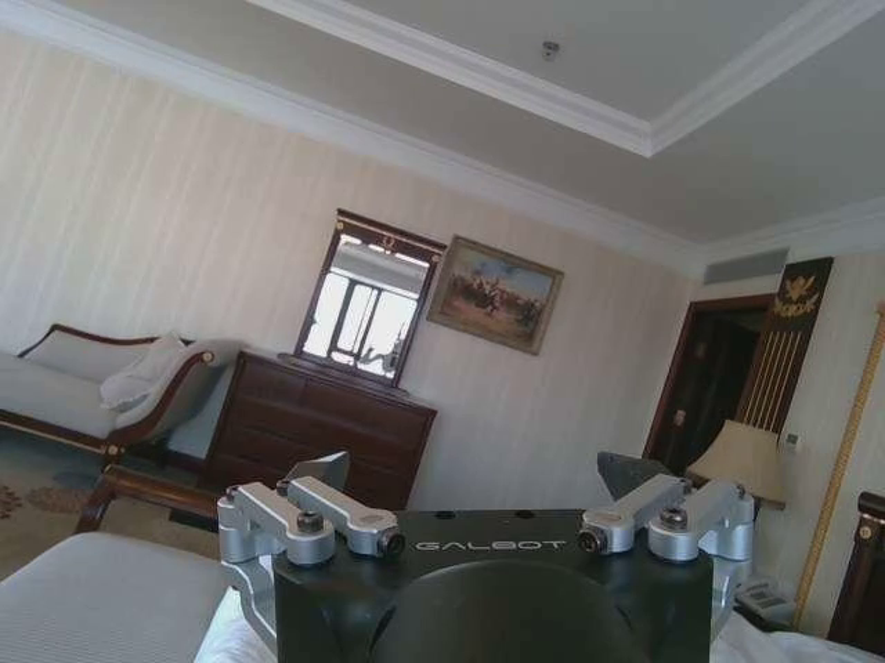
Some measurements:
the painting near (x=494, y=293)_width	2.7 feet
distance from camera to the dark dresser near (x=320, y=428)	10.2 feet
range to the painting near (x=494, y=293)	12.2 feet
